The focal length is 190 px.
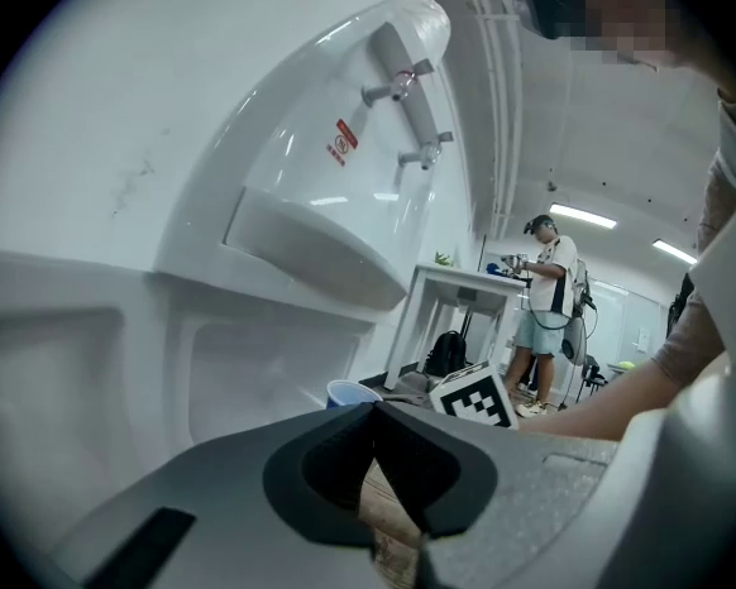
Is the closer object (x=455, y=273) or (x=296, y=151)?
(x=296, y=151)

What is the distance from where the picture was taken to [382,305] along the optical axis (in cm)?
22.8

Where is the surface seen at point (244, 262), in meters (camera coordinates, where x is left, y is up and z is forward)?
(0.068, 0.018, 0.094)

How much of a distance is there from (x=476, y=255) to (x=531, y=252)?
1288 mm

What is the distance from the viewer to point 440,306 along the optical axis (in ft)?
5.757

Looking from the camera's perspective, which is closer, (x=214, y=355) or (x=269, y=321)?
(x=214, y=355)

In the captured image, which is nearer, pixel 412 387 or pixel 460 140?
pixel 412 387

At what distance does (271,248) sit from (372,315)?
0.474 feet

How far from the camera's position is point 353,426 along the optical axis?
0.081 meters

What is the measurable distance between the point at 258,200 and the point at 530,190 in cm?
475.1

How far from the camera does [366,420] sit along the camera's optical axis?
0.092m

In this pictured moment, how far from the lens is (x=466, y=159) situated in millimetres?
1851

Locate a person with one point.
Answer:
[550, 309]

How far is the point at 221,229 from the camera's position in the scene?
0.271 feet

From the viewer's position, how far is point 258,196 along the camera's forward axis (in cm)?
9.1

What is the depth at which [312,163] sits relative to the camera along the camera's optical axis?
0.481 ft

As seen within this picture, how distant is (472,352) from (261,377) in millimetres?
3541

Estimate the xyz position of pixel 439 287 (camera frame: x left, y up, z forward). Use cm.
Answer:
(-48.3, 5.0, 123.7)
